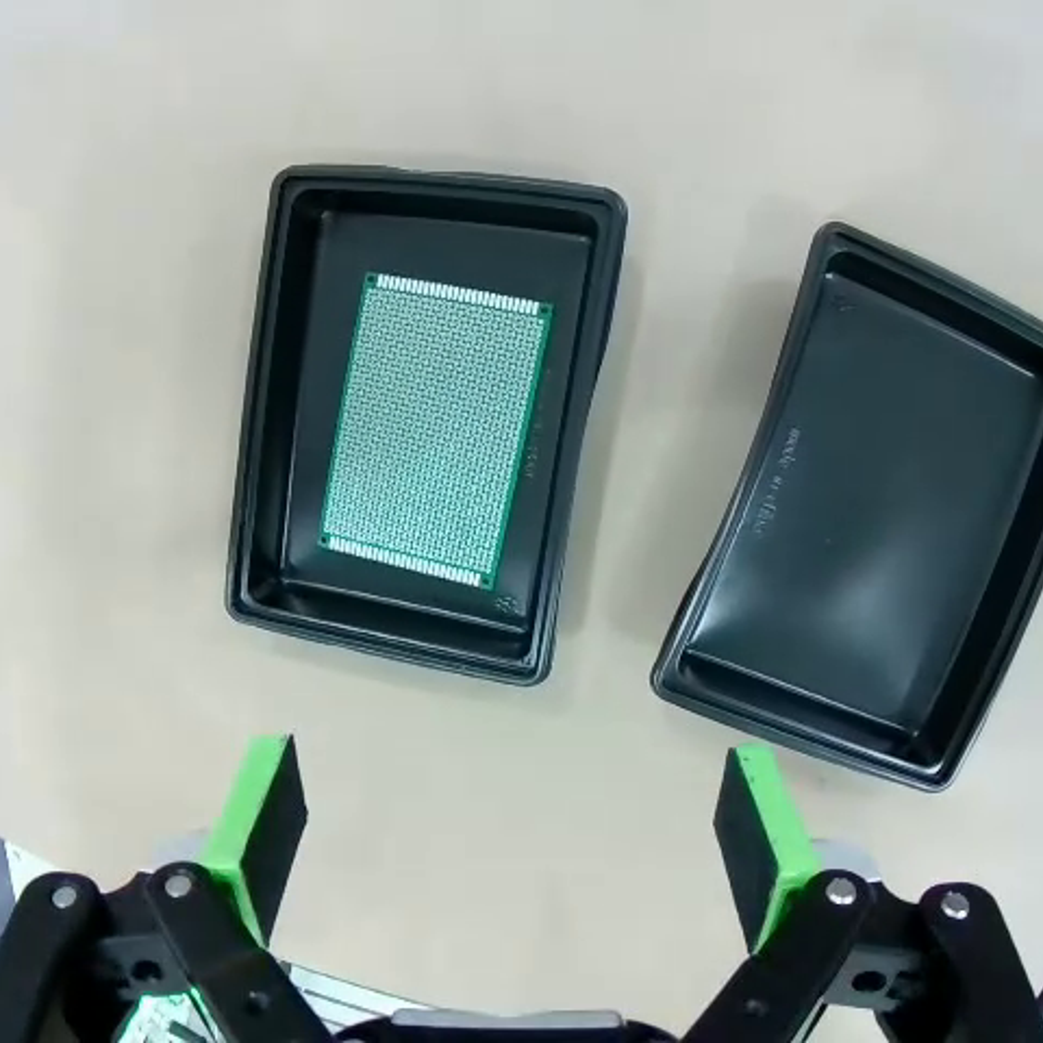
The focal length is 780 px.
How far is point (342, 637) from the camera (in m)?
0.310
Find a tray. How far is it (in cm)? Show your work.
Location: (300, 392)
Edge pixels: (388, 656), (453, 175)
Apparent span = √((453 - 388)² + (656 - 175)²) = 485 px
Real span ≈ 18.9 cm
Depth = focal length × real span / apparent span = 780 × 18.9 / 485 = 30.4 cm
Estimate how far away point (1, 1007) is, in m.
0.072
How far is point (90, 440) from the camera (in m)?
0.351
